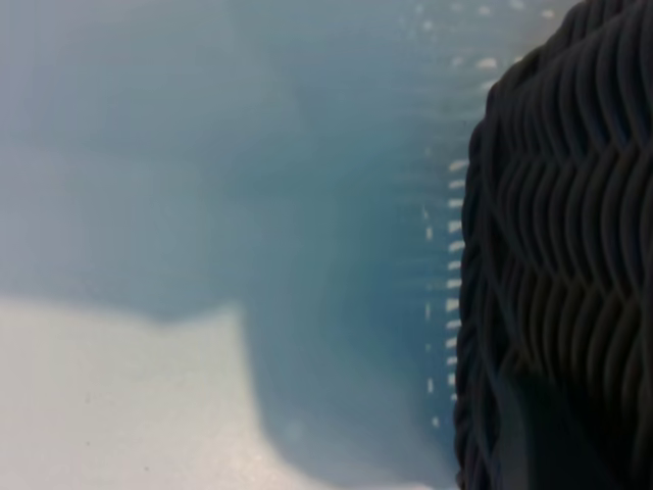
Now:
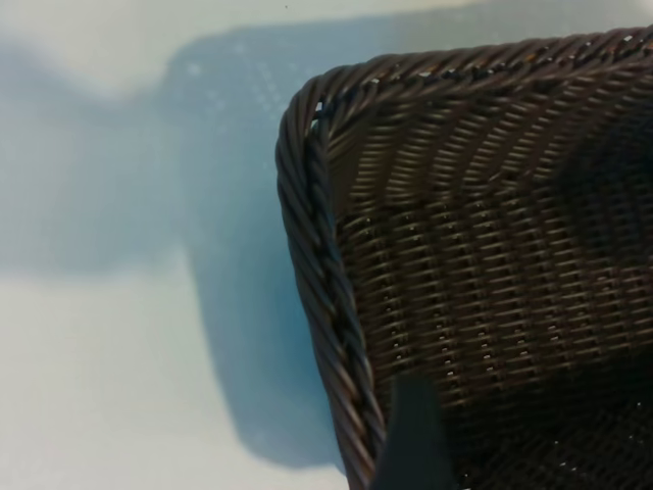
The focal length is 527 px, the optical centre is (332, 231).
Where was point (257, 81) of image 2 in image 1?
out of view
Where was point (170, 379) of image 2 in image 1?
[188, 346]
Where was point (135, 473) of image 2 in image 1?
[123, 469]
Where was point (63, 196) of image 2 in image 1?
[44, 38]
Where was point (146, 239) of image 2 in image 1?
[172, 131]
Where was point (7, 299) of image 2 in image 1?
out of view
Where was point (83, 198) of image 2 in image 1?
[76, 47]
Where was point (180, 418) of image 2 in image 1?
[195, 401]
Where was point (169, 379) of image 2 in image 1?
[186, 346]
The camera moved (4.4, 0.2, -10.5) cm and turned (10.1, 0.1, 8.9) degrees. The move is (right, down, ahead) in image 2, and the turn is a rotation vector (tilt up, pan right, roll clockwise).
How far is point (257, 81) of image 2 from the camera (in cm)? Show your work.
In image 1: out of view, so can't triangulate
Depth by eye ~ 31.2 cm
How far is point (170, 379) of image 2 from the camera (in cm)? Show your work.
In image 1: (188, 346)
Lens distortion: small
Corrected for the turn = (188, 346) rotated by (-10.1, -0.1, -8.9) degrees = (206, 471)
Parallax in y = 471 - 379 = 92 px
Pixels from centre = 471 - 231 = 240 px
Depth = (focal length * move down - pixels from centre * move ahead) / parallax = (527 * 0.2 - 240 * (-10.5)) / 92 = (105.4 - (-2520)) / 92 = 2625.4 / 92 = 28.5 cm
